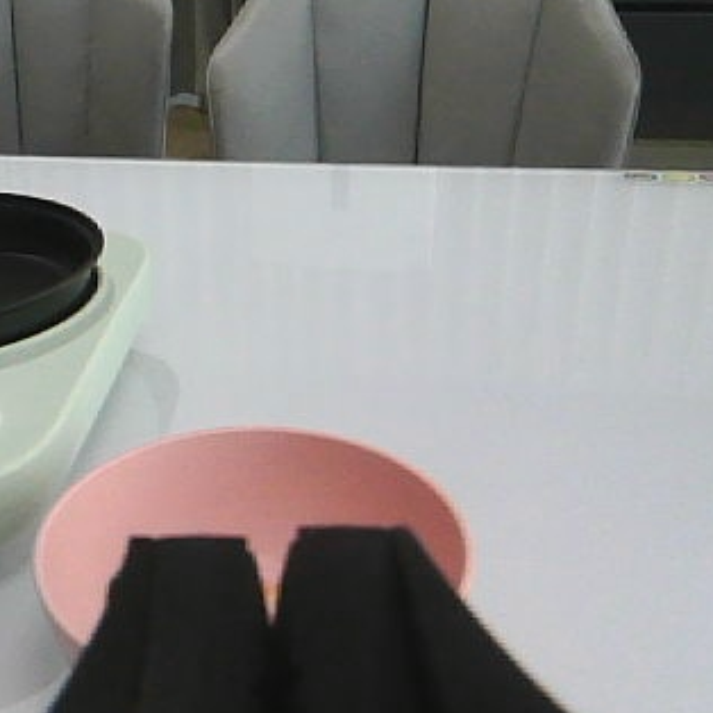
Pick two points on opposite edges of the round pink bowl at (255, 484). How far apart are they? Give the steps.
True size ≈ 12.9 cm
Edges: (36, 554), (442, 493)
Apparent size = sqrt((442 - 36)^2 + (554 - 493)^2) = 411 px
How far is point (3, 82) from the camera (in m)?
1.807
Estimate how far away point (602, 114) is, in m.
1.191
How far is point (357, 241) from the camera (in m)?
0.743
